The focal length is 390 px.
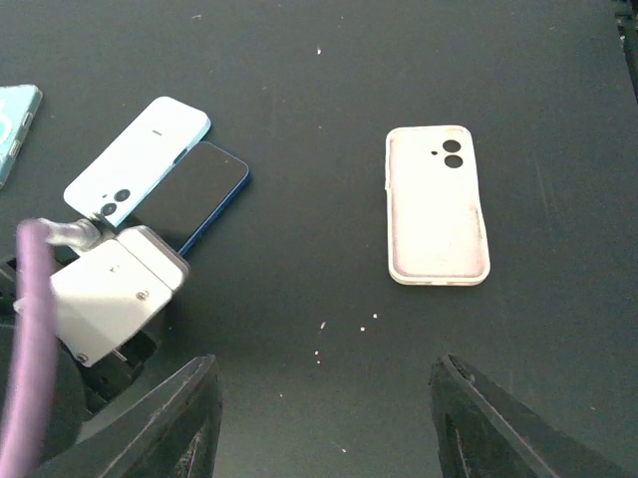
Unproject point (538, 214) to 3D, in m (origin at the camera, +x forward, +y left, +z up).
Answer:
(0.317, -0.183, 0.021)

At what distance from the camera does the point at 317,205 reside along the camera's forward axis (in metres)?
0.34

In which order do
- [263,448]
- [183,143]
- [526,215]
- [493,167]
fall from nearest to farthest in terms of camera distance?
[263,448] < [526,215] < [493,167] < [183,143]

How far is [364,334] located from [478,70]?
29.5 centimetres

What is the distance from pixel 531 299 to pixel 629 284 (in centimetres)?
7.1

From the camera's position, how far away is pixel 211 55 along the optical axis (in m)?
0.45

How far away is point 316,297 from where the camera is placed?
0.31 m

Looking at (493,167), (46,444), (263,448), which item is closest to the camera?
(46,444)

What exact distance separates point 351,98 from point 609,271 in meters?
0.27

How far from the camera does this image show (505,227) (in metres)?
0.32

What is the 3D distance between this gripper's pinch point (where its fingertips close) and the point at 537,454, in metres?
0.05

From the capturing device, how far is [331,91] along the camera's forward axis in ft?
1.33

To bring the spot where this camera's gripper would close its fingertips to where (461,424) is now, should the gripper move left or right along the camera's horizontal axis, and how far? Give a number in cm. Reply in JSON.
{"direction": "right", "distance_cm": 2.6}

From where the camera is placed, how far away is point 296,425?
26.9cm

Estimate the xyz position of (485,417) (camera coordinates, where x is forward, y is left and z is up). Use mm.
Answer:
(65, -29, -30)

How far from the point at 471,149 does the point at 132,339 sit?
1.010ft

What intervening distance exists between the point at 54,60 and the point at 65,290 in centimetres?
43.9

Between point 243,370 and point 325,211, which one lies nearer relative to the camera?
point 243,370

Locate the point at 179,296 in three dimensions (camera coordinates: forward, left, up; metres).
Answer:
(0.323, 0.112, -0.046)

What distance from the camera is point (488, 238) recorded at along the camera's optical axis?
313 mm

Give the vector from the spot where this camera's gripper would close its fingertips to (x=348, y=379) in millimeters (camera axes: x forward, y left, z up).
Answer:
(183, -21, -66)

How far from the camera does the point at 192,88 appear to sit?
0.43 meters

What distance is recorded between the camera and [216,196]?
0.36 m

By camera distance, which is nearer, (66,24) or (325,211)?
(325,211)

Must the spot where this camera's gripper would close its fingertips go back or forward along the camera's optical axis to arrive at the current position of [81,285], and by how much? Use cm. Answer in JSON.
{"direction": "forward", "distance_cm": 9.6}

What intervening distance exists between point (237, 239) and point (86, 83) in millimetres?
301

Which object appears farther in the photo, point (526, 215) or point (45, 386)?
point (526, 215)
